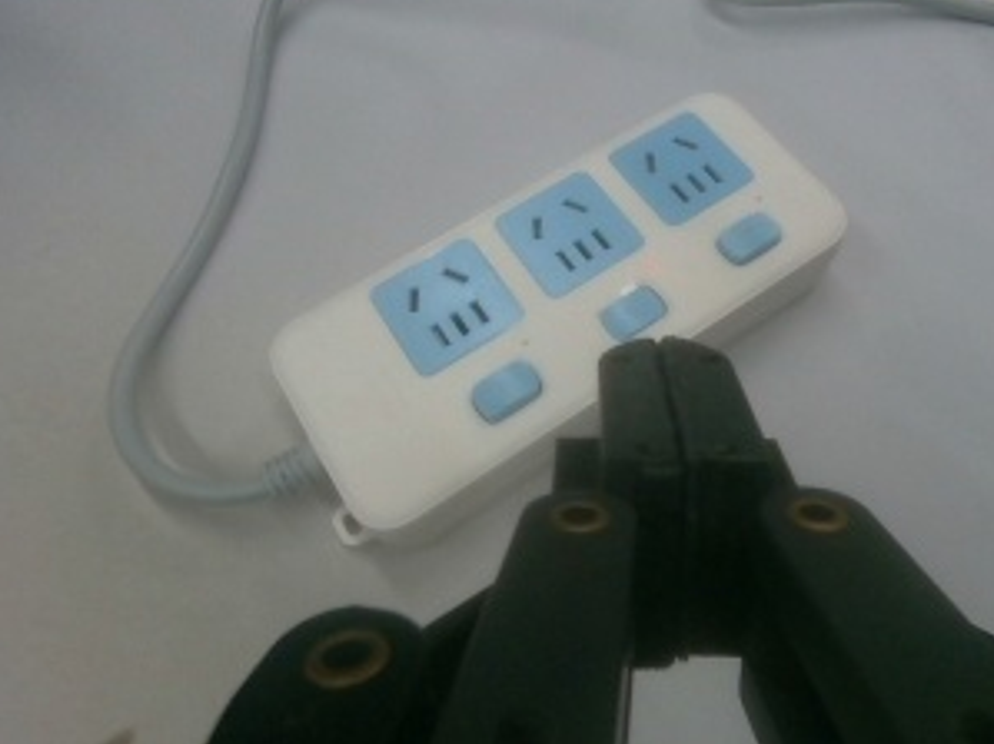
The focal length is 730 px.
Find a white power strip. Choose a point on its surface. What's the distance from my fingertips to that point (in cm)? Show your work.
Where the fingertips would meet: at (651, 390), depth ≈ 11.2 cm
White power strip: at (676, 234), depth ≈ 21.5 cm
Forward = object depth - fingertip depth = 21.5 - 11.2 = 10.3 cm
Right of the fingertips ≈ 1.6 cm
Down from the fingertips ≈ -4.0 cm
Straight-line distance = √(forward² + right² + down²) = √(10.3² + 1.6² + (-4.0)²) = 11.2 cm
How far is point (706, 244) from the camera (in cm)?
21.3
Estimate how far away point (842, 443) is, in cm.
21.8
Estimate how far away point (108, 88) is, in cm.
28.2
